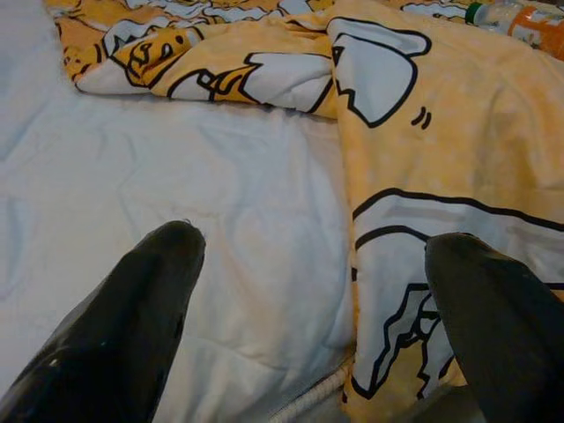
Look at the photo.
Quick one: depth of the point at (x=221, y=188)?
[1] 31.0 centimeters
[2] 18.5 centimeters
[1]
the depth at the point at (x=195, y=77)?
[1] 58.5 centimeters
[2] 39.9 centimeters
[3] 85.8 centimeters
[2]
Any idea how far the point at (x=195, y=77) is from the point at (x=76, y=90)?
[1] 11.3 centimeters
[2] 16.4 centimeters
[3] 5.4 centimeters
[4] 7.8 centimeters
[2]
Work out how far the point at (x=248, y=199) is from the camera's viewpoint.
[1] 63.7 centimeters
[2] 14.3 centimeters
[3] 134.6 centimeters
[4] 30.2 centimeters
[4]
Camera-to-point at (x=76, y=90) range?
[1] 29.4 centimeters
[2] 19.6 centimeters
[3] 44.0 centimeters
[3]
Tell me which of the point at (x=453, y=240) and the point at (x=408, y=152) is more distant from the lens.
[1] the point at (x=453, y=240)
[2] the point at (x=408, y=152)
[2]
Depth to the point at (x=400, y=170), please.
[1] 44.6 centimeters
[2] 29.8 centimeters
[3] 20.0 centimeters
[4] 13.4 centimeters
[2]
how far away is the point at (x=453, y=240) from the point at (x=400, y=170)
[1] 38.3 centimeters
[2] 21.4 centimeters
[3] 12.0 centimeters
[2]
